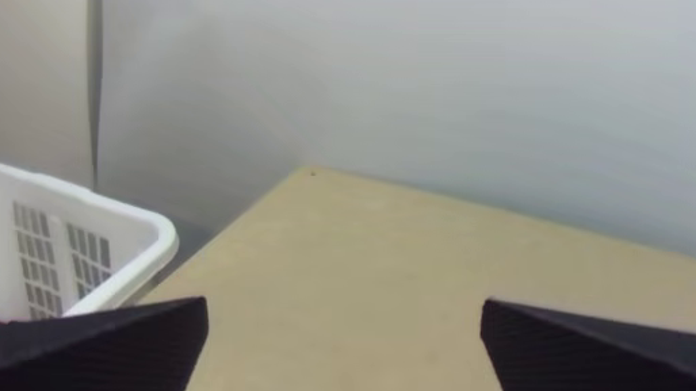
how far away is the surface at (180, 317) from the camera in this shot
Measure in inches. ~4 inches.
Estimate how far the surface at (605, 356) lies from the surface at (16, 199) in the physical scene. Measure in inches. ~26 inches.
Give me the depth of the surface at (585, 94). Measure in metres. ~0.50 metres.
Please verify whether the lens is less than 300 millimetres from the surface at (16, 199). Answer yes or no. No.
